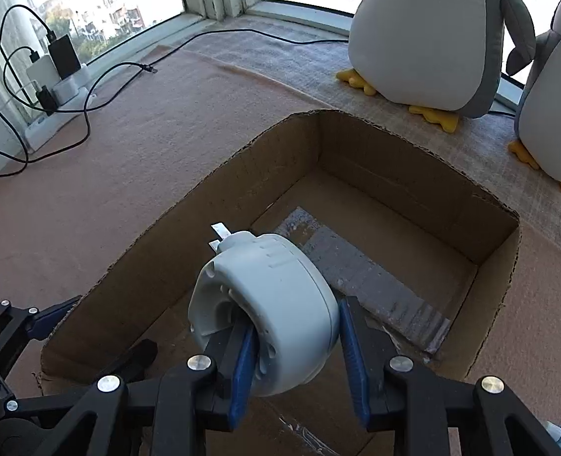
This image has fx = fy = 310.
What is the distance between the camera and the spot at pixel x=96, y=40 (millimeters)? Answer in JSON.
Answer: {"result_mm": 403}
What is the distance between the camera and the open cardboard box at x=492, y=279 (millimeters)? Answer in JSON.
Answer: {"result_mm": 143}
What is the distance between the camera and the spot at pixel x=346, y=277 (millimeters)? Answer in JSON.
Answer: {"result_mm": 196}
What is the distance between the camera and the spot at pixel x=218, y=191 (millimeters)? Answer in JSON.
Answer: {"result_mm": 187}
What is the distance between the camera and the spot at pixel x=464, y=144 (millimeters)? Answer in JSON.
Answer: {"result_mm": 261}
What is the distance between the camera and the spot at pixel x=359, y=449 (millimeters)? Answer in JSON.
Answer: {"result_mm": 138}
